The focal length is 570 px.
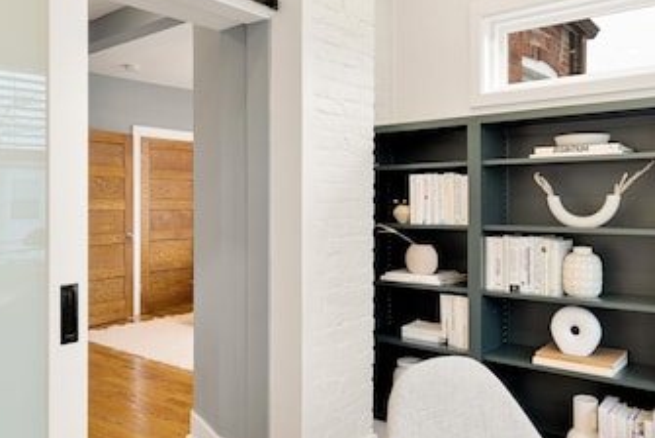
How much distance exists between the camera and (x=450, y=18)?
9.82 ft

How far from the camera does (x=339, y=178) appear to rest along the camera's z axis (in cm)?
260

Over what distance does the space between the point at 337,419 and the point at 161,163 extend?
4585mm

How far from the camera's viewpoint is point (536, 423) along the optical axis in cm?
275

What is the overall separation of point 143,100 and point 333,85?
4352 mm

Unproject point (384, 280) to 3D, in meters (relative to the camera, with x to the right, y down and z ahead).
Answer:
(0.30, 0.32, 2.96)

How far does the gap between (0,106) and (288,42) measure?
1.16 metres

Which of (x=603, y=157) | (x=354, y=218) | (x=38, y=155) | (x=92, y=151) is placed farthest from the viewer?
(x=92, y=151)

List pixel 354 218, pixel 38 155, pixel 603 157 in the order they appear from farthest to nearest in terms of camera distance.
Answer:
pixel 354 218
pixel 603 157
pixel 38 155

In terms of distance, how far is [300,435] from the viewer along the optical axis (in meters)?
2.47

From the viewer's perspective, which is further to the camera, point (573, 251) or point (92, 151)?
point (92, 151)

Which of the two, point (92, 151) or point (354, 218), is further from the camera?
point (92, 151)

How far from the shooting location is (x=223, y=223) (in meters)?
2.83

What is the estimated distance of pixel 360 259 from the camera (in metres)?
2.74

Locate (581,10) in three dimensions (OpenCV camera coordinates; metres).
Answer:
(1.23, -1.01, 2.61)

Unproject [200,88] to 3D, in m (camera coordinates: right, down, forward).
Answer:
(-0.64, -0.67, 2.97)

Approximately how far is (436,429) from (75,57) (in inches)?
60.9

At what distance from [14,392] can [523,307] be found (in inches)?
84.7

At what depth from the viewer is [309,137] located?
246cm

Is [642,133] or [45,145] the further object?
[642,133]

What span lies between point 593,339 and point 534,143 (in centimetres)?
96

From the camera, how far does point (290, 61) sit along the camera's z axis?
2462mm

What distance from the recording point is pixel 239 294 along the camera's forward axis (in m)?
2.75
